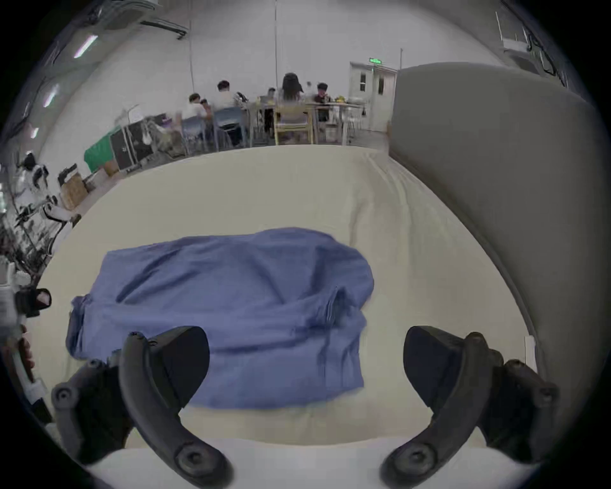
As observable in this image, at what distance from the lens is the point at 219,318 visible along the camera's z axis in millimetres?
216

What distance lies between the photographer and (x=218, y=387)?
5.96 inches

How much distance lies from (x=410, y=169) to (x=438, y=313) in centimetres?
69.0

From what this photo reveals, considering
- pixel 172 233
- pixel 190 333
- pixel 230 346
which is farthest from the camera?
pixel 172 233

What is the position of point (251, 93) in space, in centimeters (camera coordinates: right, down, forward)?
(-153.0, -428.1, 379.7)

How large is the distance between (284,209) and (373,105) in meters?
5.980

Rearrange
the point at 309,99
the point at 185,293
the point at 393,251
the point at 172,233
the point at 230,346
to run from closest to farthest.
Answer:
the point at 230,346 → the point at 185,293 → the point at 393,251 → the point at 172,233 → the point at 309,99

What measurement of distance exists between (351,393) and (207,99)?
4044 millimetres

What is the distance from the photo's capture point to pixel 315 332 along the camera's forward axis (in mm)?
204

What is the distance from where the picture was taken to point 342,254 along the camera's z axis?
10.59 inches

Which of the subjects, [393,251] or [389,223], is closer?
[393,251]

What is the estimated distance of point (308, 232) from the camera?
0.950 ft

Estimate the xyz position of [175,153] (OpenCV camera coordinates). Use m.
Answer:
(-2.818, -1.978, 2.955)

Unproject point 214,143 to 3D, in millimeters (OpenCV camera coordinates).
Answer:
(-1669, -1854, 2720)

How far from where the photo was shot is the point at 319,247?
26.5 cm

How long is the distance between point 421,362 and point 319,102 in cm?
330.0

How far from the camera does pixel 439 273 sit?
276 mm

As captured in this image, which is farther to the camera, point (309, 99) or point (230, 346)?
point (309, 99)

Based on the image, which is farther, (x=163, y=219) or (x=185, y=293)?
(x=163, y=219)

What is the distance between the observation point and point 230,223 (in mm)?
383

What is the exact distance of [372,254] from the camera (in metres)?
0.316

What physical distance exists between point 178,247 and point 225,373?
0.865 ft

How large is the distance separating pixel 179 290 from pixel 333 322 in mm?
249
